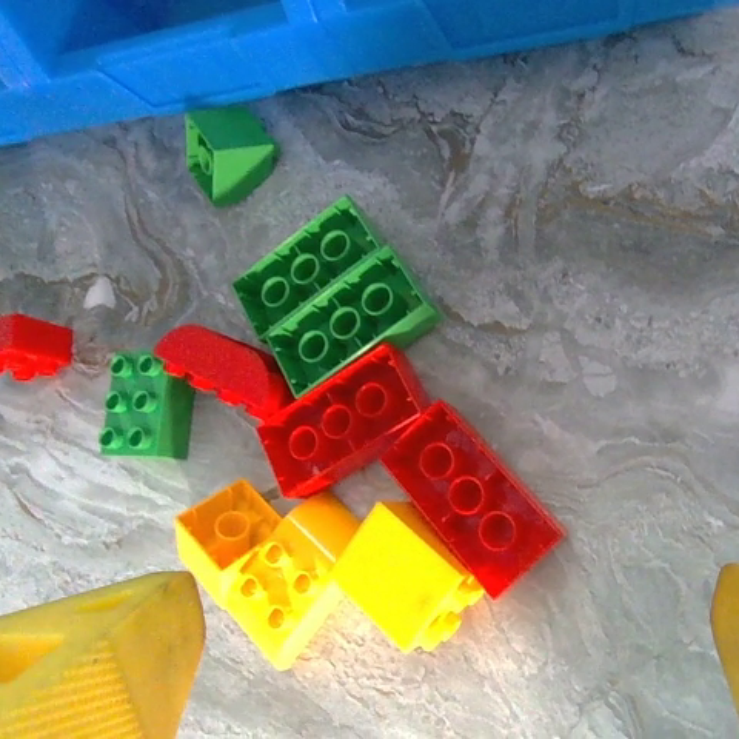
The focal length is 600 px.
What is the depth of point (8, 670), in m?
0.071
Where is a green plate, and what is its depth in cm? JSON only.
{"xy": [334, 296], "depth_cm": 24.2}
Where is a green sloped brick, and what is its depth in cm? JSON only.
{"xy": [228, 151], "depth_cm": 26.7}
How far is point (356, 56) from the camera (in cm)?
24.5
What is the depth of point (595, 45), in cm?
25.0
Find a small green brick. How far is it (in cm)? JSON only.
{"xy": [145, 404], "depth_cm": 25.7}
